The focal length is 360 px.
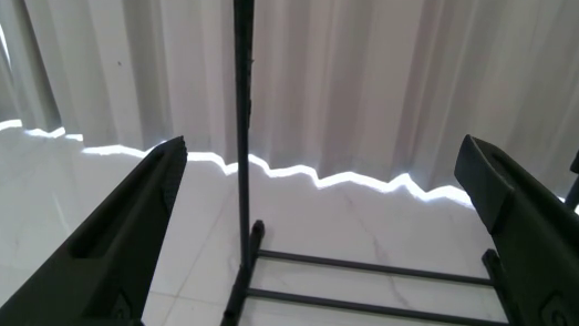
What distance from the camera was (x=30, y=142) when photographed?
1.46 m

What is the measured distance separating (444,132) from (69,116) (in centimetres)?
138.7

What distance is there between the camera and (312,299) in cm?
94.5

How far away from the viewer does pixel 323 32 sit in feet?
3.71

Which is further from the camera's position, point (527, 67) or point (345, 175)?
point (345, 175)

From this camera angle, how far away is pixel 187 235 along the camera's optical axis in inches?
43.83

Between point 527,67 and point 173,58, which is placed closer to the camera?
point 527,67

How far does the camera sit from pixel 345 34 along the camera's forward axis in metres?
1.12

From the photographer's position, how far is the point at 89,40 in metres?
1.22

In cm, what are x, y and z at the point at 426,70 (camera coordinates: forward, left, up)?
(113.2, -43.6, 29.3)

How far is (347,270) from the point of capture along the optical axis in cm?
104.0

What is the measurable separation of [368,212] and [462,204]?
1.173 feet

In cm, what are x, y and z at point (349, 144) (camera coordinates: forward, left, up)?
(129.2, -21.5, 6.6)

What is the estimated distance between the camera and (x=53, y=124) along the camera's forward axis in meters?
1.52

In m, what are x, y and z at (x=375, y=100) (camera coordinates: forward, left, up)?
(1.202, -0.290, 0.210)

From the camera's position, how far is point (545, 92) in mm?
1081

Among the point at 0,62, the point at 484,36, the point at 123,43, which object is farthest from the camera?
the point at 0,62

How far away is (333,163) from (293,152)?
0.495ft

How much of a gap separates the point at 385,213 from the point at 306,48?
2.042 ft

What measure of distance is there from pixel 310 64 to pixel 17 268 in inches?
40.57

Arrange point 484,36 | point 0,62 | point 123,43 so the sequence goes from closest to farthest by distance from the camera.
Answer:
point 484,36, point 123,43, point 0,62

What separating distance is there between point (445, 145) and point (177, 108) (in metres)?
0.94
